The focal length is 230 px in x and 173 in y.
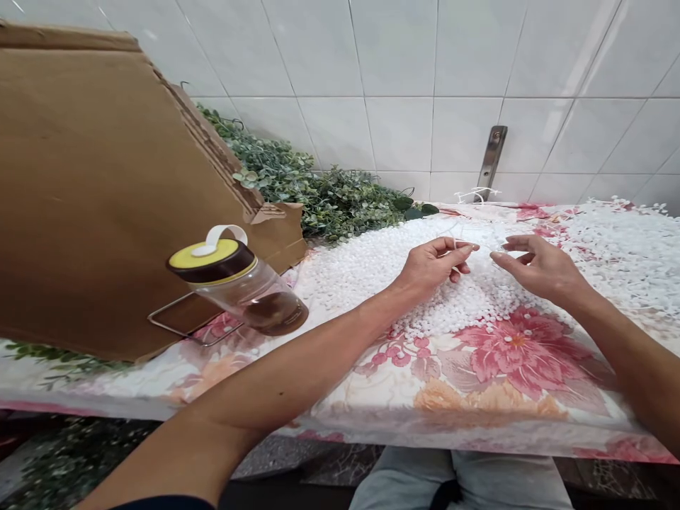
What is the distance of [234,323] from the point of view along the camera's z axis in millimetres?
425

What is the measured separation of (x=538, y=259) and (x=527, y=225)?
1.052ft

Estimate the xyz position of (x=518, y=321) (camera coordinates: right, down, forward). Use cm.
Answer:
(25.9, 13.2, 27.3)

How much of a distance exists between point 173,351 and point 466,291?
0.429 m

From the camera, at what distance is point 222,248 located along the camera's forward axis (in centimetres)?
28.7

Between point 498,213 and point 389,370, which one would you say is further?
point 498,213

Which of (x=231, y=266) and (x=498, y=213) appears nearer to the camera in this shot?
(x=231, y=266)

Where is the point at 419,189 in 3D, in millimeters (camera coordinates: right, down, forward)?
(223, -245, 611)

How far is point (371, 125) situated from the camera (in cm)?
53.0

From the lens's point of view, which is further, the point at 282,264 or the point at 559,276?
the point at 282,264

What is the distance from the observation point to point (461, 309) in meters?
0.302

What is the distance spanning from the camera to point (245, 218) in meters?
0.403

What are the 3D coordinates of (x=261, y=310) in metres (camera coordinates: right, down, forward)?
(-0.099, 0.104, 0.382)

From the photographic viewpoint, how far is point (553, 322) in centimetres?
25.3

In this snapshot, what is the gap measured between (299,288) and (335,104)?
0.514 m

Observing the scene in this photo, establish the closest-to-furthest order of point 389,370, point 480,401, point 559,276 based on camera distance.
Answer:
point 559,276
point 480,401
point 389,370

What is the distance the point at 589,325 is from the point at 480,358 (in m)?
0.139

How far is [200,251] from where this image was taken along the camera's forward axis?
0.285 meters

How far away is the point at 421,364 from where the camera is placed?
0.896 feet

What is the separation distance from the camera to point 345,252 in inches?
18.45

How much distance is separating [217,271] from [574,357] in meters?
0.439

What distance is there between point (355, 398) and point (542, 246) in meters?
0.336

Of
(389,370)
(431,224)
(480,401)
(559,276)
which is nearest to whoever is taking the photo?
(559,276)
